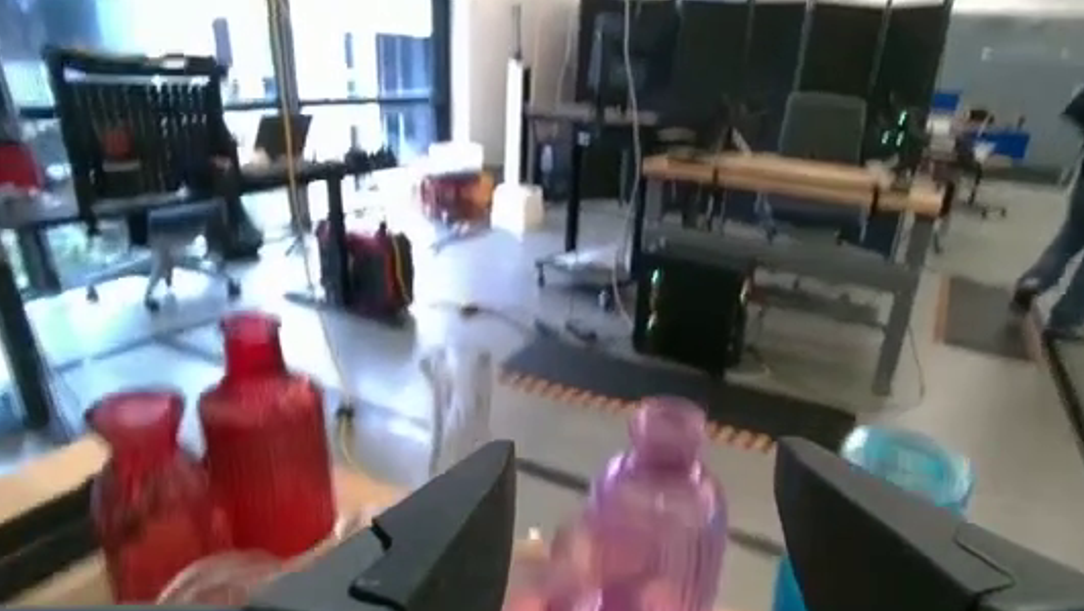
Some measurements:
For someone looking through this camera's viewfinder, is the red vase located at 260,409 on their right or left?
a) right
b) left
b
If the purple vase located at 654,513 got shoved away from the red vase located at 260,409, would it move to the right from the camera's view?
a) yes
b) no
a
